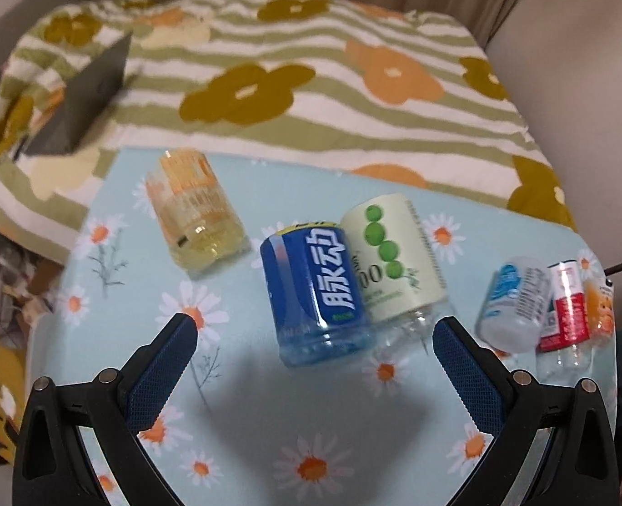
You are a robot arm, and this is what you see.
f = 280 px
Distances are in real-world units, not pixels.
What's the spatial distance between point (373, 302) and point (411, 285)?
The distance from point (373, 302) to point (411, 285) is 3.0 centimetres.
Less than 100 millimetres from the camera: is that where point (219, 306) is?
No.
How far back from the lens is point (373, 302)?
The distance from the camera to point (373, 302) is 18.9 centimetres.
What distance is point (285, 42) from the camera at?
Along the camera's viewing axis, point (285, 42) is 61.1 centimetres out.
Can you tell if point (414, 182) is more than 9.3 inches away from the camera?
Yes.
